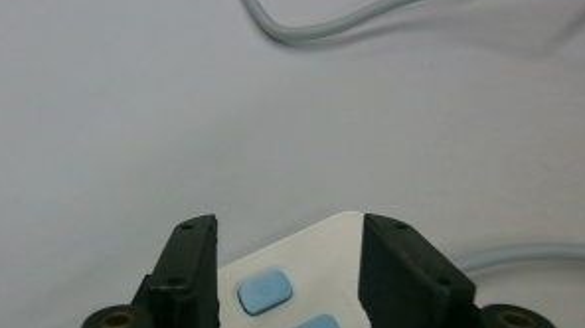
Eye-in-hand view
I need the length of the blue switch at <265, 289>. Use cm.
=> 1.9 cm
Tell me the distance from the viewpoint to the blue switch at <265, 289>. Use cm.
=> 15.1 cm
Not the length, the width: how wide is the blue switch at <265, 289>? Use cm.
=> 1.2 cm
